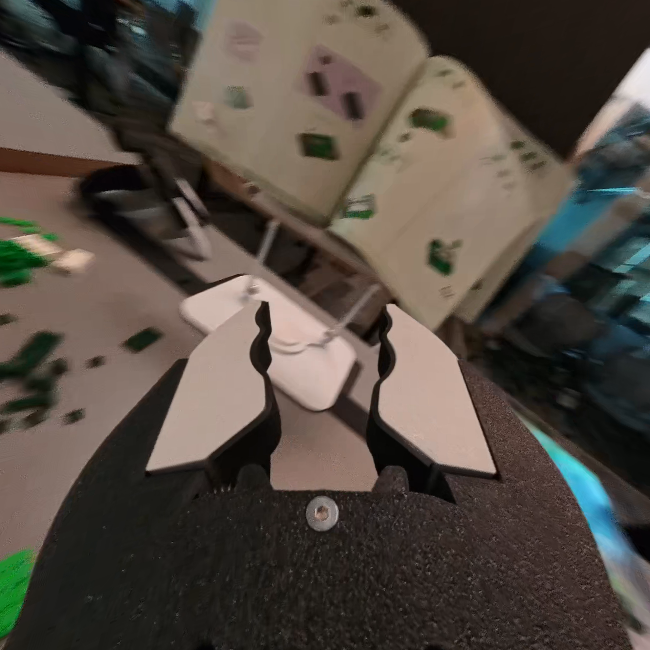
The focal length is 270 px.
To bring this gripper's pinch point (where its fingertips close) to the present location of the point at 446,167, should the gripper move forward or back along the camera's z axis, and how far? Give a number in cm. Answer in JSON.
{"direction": "forward", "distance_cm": 10.0}

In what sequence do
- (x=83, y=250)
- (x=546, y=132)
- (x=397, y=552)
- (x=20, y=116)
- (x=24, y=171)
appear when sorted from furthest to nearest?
(x=20, y=116) > (x=24, y=171) > (x=83, y=250) > (x=546, y=132) > (x=397, y=552)

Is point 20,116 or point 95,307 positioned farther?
point 20,116

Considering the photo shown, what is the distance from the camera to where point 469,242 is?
10.76 inches

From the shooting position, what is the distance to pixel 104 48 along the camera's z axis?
2415mm

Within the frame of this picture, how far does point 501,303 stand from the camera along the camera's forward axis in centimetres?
337.0

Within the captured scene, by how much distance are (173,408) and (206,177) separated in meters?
2.502

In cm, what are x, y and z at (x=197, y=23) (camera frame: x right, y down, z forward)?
(-165.0, -388.9, 352.2)

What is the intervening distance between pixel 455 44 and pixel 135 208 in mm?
431

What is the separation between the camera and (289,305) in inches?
17.82

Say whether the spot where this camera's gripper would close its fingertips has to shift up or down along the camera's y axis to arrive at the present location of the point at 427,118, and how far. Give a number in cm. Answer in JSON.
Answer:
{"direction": "up", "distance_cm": 16.8}

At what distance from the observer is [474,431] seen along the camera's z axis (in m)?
0.068

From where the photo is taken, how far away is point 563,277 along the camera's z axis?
124.91 inches

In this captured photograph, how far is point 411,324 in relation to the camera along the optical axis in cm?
10.9

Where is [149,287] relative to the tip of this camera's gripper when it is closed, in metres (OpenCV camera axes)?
(-0.215, -0.036, 0.190)

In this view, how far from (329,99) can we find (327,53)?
0.034m

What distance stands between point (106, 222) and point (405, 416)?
475 millimetres

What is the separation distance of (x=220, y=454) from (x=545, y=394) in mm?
3664

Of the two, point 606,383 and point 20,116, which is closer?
point 20,116

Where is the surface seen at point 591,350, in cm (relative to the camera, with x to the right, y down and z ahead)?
(265.8, 25.1, 271.6)

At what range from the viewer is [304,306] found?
484 millimetres

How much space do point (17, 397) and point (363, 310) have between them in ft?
6.938

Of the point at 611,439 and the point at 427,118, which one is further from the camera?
the point at 611,439

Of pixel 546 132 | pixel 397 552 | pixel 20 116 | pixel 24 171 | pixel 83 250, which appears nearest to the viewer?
pixel 397 552

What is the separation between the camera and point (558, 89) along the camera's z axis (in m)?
0.251

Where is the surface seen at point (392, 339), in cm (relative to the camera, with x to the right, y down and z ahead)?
(2.5, 0.5, 10.0)

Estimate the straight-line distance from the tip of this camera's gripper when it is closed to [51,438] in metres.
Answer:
0.215
